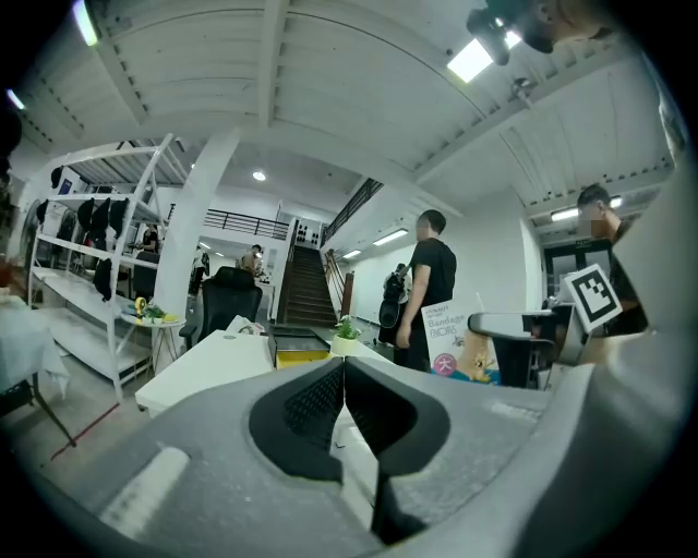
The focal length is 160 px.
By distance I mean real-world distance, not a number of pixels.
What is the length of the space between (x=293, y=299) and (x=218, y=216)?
551.9cm

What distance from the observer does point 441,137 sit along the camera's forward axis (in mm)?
1389

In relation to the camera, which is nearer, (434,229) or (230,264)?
(434,229)

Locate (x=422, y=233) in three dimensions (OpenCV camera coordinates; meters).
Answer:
(0.583, -0.327, 1.161)

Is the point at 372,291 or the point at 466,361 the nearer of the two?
the point at 466,361

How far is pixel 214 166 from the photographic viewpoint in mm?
1202

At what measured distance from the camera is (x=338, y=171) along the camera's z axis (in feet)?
18.798

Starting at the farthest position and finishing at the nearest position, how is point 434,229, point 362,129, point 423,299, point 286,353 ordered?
point 362,129, point 434,229, point 423,299, point 286,353

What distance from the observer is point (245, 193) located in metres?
6.285

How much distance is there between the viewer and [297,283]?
449.6cm

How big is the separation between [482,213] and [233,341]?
343.1 cm

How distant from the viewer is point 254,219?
643.6 cm

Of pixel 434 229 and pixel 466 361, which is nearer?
pixel 466 361

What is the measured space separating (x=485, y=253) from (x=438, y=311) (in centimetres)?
279.6

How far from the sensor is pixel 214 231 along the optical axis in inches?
222.77

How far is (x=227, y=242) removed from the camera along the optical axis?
5.927 metres

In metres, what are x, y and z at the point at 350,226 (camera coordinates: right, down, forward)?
(0.134, -1.350, 4.263)

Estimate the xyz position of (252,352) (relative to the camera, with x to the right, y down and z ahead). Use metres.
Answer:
(-0.363, 0.297, 0.561)

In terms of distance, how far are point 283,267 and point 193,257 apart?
6.504 feet

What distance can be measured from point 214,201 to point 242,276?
23.903 ft

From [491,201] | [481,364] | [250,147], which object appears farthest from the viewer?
[250,147]

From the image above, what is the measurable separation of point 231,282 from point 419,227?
1611mm

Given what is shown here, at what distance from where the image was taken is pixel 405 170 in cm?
198.3
